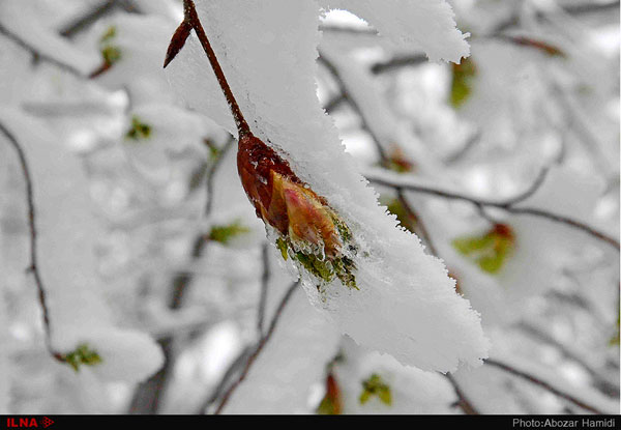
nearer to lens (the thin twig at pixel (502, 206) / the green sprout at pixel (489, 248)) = thin twig
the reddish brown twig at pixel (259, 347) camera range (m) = 0.256
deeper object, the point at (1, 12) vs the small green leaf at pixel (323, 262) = point at (1, 12)
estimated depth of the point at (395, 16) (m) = 0.172
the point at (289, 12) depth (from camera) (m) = 0.177
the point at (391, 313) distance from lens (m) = 0.170
